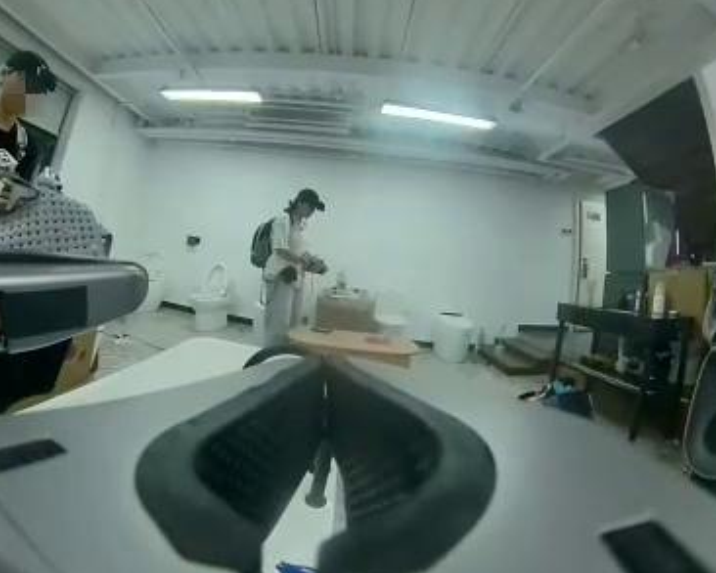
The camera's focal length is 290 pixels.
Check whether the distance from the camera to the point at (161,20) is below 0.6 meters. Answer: No
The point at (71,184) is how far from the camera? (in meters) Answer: 2.28
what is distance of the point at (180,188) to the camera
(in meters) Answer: 3.49
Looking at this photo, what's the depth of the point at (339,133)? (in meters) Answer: 3.15
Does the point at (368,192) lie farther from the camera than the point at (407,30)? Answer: Yes
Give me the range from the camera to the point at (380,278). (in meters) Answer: 3.75
